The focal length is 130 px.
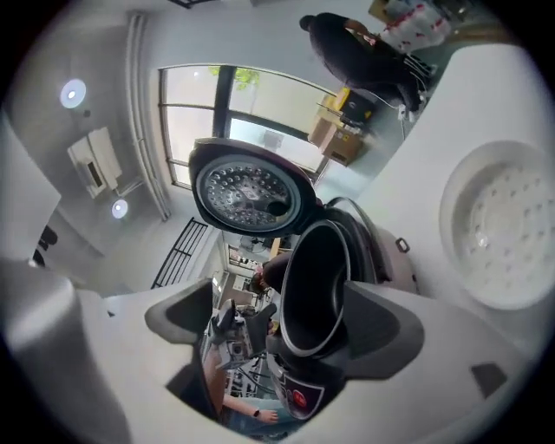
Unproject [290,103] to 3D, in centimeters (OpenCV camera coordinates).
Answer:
(22.3, -219.6, 198.0)

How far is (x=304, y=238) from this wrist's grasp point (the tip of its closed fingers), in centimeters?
19.8

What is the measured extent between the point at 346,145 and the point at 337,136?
0.19 meters

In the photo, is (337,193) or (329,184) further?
(329,184)

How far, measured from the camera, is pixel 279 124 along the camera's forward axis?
7.588 ft

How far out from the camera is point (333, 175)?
2.37 meters

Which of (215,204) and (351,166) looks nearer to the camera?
(215,204)

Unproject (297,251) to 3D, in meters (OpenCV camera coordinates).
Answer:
(0.048, 0.076, 0.313)

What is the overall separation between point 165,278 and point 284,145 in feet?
16.57

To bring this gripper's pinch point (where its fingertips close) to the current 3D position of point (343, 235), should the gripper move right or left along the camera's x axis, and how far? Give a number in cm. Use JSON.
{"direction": "right", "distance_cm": 9.6}

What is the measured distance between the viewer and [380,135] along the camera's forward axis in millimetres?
1238

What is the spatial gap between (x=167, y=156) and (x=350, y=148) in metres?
4.77

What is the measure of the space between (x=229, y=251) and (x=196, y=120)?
605.0 cm

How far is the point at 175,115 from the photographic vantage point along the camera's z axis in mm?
2197

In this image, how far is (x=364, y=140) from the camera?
5.122ft

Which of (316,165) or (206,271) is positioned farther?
(206,271)

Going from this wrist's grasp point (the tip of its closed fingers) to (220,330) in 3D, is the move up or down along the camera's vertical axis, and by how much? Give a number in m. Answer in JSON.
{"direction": "down", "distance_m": 0.189}

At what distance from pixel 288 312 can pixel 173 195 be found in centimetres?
534.7

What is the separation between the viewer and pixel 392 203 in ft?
0.91

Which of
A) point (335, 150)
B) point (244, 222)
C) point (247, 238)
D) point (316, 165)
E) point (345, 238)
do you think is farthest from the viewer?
point (247, 238)

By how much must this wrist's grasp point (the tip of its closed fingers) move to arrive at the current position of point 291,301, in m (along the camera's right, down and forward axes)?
(0.039, 0.139, 0.172)

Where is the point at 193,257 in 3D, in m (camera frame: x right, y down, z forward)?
(-2.617, 1.183, 3.562)

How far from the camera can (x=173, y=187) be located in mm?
3735

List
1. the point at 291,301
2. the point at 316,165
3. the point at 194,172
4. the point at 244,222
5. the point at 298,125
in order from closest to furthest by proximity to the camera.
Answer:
the point at 194,172 < the point at 291,301 < the point at 244,222 < the point at 298,125 < the point at 316,165

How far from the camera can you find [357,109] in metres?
1.42

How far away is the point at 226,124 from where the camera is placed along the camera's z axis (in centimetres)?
239.5

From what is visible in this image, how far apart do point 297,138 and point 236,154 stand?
2840 mm
